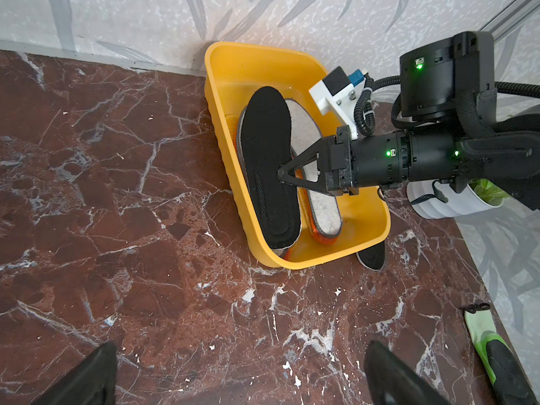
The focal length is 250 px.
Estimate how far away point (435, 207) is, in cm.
51.0
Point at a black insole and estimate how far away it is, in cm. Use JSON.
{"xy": [267, 116], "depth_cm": 39.9}
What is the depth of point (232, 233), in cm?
37.5
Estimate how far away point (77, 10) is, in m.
0.36
